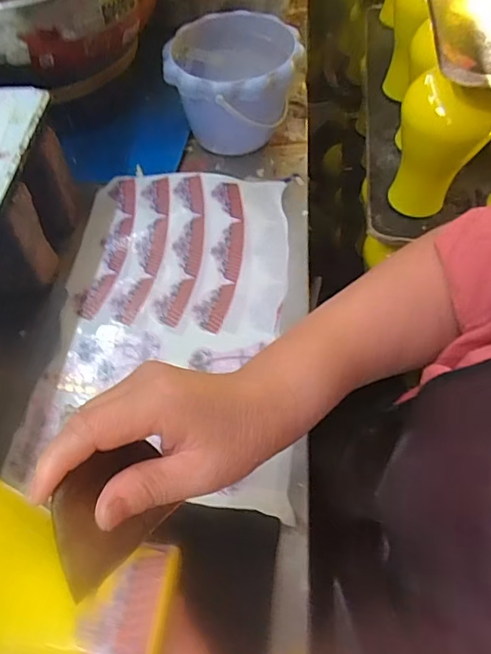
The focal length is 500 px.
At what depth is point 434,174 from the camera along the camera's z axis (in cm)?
62.4

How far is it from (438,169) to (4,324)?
526mm

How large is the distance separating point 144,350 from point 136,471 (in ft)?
0.83

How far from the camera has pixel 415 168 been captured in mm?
618

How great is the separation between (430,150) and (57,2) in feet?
1.42

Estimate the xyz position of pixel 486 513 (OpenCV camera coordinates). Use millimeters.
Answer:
(109, 86, 240)

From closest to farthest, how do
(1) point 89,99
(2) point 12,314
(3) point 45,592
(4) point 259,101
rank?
(3) point 45,592 < (2) point 12,314 < (4) point 259,101 < (1) point 89,99

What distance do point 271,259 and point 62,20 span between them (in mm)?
331

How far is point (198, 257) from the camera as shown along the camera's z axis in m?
0.55

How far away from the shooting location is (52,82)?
59.6cm

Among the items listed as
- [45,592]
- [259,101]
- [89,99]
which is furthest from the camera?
[89,99]

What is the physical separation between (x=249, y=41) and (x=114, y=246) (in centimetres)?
33.2

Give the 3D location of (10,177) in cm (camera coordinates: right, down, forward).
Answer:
(-21.3, -13.4, 42.7)

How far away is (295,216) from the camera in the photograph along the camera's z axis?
0.60m

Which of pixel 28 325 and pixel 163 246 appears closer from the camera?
pixel 28 325

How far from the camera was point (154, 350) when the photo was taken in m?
0.49

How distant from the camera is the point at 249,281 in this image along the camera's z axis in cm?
54.0

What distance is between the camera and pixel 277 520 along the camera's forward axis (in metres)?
0.41

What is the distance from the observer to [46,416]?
44.9 cm

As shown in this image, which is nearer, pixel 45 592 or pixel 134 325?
pixel 45 592

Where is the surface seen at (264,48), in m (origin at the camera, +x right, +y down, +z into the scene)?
(0.021, -0.365, 0.652)

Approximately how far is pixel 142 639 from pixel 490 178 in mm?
750

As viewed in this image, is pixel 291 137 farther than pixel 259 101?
Yes
